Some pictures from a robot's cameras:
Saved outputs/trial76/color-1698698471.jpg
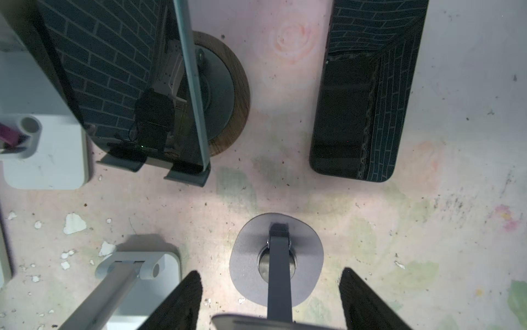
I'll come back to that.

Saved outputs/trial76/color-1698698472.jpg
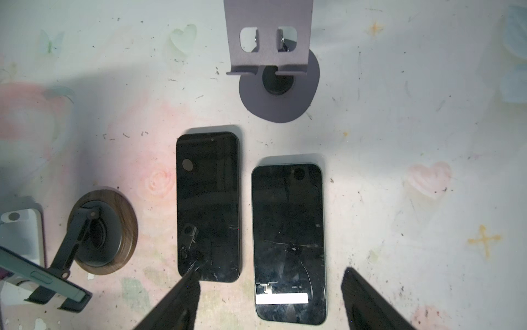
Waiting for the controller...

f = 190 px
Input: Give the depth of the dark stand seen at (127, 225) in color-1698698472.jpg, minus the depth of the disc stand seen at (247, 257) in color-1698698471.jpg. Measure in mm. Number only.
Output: 44
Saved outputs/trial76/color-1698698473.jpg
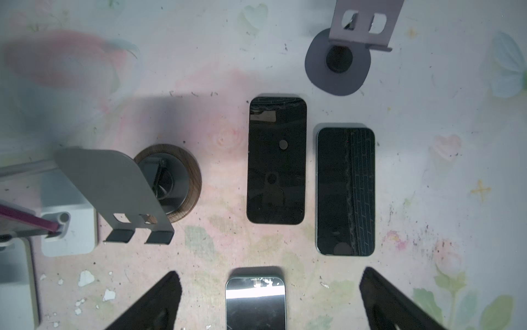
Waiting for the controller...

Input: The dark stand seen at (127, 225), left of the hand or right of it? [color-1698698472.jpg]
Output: left
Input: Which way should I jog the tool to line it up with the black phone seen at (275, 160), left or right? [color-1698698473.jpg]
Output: right
